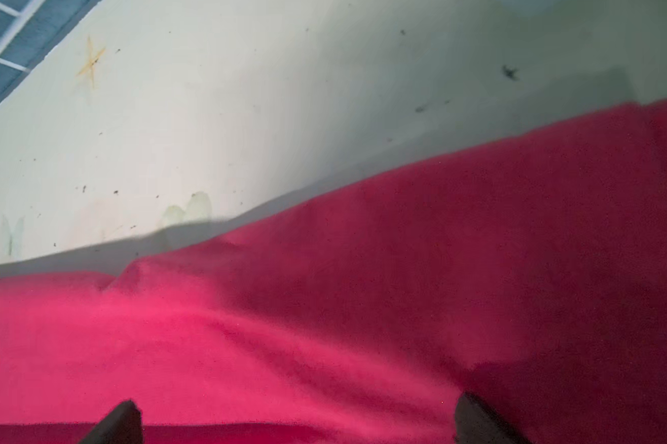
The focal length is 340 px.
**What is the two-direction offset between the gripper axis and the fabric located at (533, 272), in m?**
Move 0.061 m to the right and 0.038 m up.

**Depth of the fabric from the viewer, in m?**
Roughly 0.085 m.

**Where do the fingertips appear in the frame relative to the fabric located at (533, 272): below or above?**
In the frame, the fingertips are below the fabric located at (533, 272).

